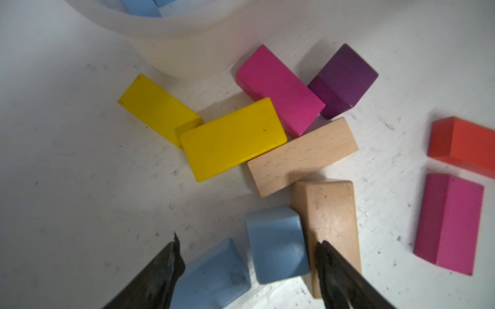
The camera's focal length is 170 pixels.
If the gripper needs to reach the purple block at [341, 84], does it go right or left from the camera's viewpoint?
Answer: Right.
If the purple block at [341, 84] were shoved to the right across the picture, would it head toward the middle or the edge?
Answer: The edge.
